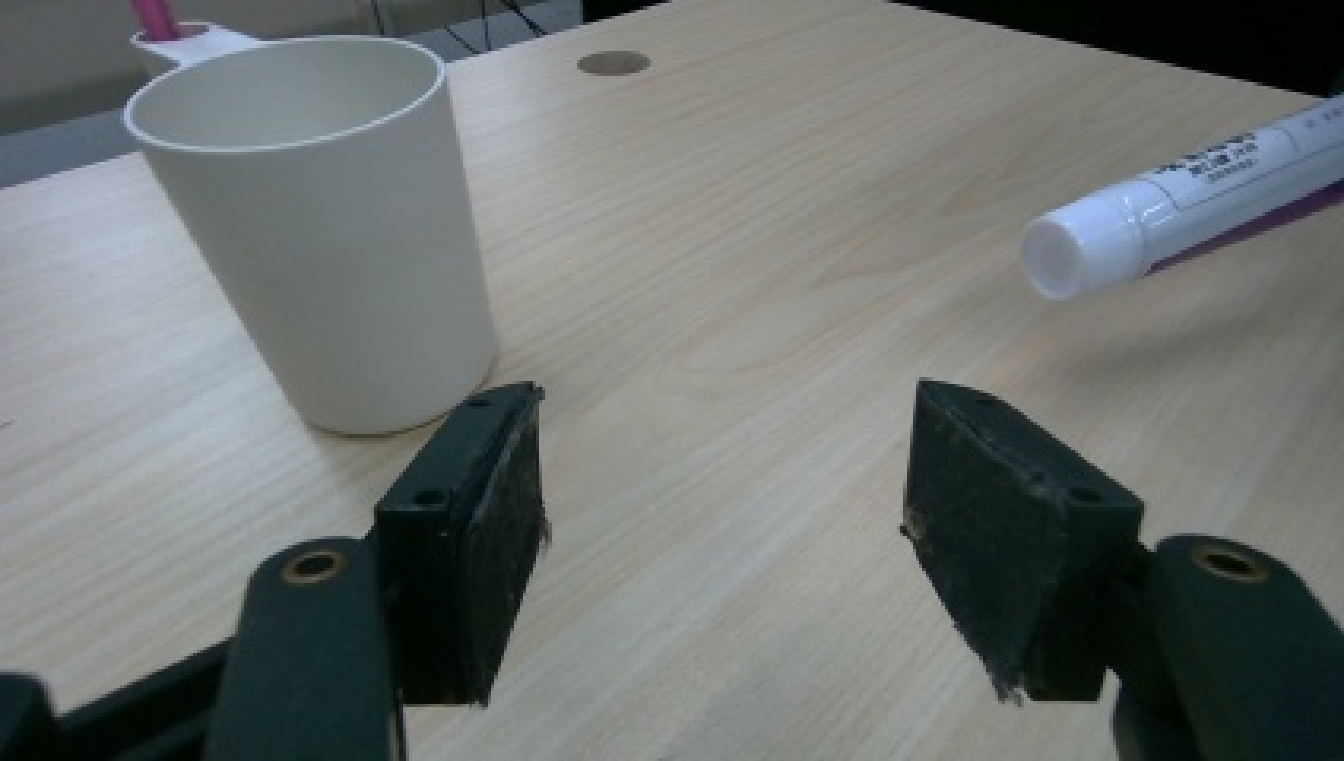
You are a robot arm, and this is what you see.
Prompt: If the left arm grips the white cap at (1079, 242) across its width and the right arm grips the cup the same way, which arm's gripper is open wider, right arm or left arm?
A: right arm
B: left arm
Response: A

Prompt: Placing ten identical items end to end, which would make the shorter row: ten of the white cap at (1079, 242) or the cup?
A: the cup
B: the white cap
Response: B

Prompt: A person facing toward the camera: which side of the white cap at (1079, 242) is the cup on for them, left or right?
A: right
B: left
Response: A

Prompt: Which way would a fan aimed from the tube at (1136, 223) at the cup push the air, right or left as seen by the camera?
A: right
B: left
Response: B

